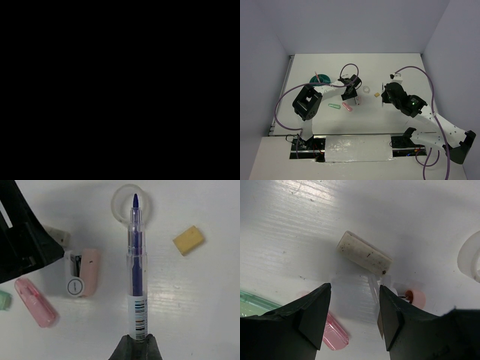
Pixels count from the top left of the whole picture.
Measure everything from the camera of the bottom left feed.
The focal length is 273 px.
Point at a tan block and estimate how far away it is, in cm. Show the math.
Pixel: (188, 240)
Edge pixels: (177, 248), (202, 231)
Size in pixels = √((202 − 177)² + (248 − 231)²) = 30 px
Physical size ≈ 3.5 cm
Distance = focal length × physical size / size in pixels = 273 × 3.5 / 30 = 31.9 cm
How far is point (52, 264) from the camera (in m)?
0.391
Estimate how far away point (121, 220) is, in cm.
36.2
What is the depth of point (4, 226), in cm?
27.1
